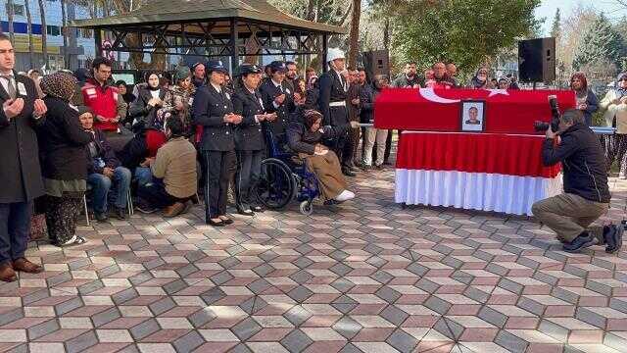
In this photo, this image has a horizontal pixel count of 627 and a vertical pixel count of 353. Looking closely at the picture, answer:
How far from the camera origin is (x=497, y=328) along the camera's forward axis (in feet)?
12.0

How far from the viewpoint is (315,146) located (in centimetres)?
657

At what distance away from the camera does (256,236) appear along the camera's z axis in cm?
572

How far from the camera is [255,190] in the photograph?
22.4 ft

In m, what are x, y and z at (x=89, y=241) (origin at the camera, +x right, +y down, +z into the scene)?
(-2.11, 0.62, 5.48)

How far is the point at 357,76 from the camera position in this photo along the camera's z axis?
9445mm

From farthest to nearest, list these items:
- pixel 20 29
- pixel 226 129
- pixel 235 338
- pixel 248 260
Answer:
pixel 20 29, pixel 226 129, pixel 248 260, pixel 235 338

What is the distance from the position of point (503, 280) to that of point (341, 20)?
2149cm

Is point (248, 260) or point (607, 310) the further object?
point (248, 260)

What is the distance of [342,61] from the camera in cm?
798

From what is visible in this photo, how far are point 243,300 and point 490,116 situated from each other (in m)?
3.71

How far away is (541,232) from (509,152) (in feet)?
3.11

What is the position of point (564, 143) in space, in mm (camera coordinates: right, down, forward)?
(2270, -297, 5246)

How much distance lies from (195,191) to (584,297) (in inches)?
164

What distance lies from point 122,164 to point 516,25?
70.7 ft

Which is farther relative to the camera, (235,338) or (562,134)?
(562,134)

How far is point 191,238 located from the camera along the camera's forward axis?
222 inches

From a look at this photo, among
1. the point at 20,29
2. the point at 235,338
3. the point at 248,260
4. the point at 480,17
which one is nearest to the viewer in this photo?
the point at 235,338

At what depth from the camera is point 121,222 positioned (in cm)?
625

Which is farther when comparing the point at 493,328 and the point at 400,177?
the point at 400,177

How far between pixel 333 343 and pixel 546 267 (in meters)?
2.34

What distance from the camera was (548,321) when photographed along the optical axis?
377cm

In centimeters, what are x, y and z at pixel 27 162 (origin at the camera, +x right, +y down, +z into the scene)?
(-219, -11, 446)
